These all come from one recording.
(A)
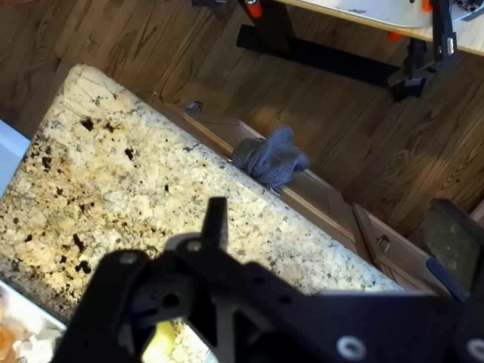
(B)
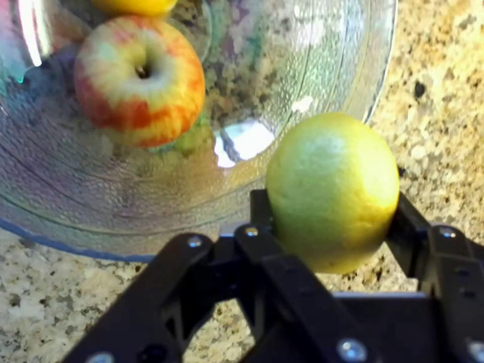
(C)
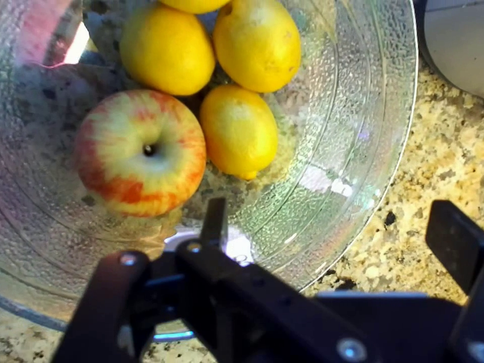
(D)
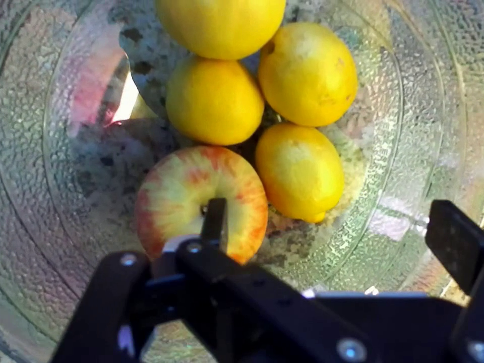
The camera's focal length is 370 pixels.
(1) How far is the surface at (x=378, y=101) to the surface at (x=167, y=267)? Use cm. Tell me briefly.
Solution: Best guess: 21.8 cm.
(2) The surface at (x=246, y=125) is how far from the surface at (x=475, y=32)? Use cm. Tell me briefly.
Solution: Straight line: 13.7 cm.
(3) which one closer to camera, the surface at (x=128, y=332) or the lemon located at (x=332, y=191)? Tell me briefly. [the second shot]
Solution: The surface at (x=128, y=332) is closer.
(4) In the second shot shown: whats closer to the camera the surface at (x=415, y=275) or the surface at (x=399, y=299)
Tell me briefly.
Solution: I'd say the surface at (x=399, y=299).
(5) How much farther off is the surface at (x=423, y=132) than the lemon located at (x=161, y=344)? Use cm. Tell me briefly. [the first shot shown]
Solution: by 74.2 cm
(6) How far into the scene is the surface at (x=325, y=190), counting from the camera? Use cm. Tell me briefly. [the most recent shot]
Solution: That's 23.1 cm.
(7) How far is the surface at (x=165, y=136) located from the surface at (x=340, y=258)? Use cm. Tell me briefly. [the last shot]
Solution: About 16.3 cm, straight-line.
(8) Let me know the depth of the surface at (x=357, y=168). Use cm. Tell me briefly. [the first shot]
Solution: Estimated at 140.8 cm.
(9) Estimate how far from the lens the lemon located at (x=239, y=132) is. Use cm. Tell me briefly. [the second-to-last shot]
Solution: About 25.2 cm from the camera.
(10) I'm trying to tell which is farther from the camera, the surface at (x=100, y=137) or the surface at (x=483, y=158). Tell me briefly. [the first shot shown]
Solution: The surface at (x=483, y=158), I'd say.
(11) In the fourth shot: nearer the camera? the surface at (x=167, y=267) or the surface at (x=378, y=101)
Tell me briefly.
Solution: Closer: the surface at (x=167, y=267)
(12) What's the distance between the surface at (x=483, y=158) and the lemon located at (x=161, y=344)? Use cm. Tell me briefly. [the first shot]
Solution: That's roughly 127.3 cm.
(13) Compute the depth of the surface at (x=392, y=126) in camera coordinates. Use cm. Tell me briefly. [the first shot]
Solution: I'd say 135.8 cm.
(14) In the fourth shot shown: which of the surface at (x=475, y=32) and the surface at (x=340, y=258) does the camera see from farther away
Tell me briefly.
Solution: The surface at (x=340, y=258) is farther.
